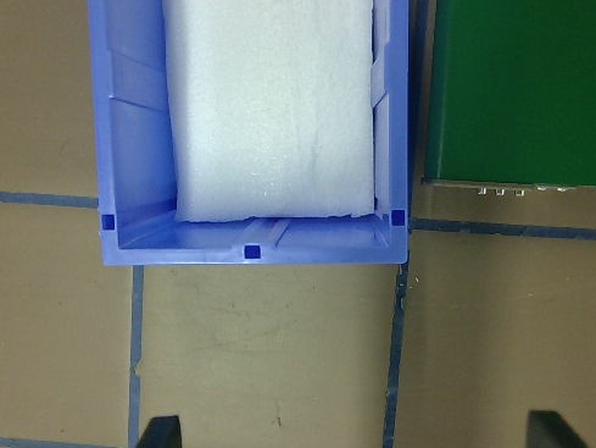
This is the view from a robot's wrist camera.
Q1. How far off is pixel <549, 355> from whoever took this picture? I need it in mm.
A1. It's about 504 millimetres away.

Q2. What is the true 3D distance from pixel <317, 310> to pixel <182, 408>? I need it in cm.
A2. Estimated: 15.8 centimetres.

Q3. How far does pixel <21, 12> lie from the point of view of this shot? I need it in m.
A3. It's roughly 0.490 metres from the lens.

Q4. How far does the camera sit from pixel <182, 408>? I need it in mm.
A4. That's 529 millimetres.

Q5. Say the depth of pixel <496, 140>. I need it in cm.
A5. It's about 41.4 centimetres away.

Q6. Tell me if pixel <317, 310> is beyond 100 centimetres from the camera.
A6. No.

